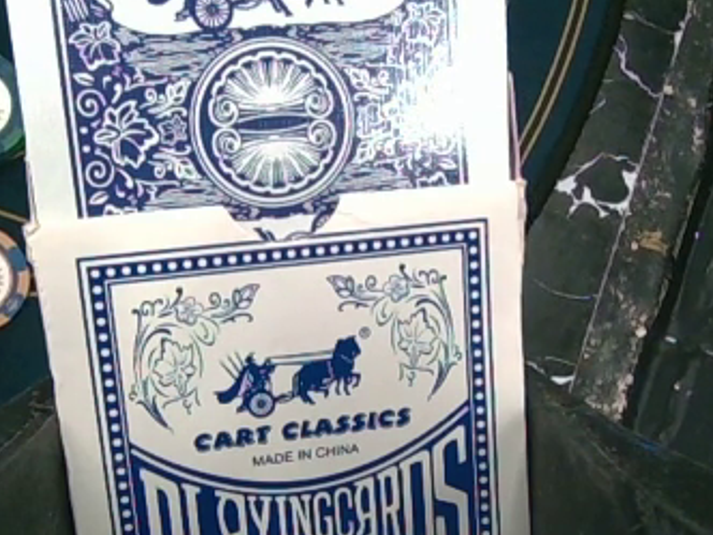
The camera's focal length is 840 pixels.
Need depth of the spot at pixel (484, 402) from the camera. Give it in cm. 11.8 cm
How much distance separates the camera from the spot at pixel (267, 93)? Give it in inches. 4.3 in
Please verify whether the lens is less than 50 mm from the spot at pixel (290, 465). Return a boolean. false
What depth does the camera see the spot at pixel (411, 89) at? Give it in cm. 11.2 cm
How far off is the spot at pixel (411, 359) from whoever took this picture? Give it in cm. 11.6 cm
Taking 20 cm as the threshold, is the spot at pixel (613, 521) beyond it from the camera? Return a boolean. false
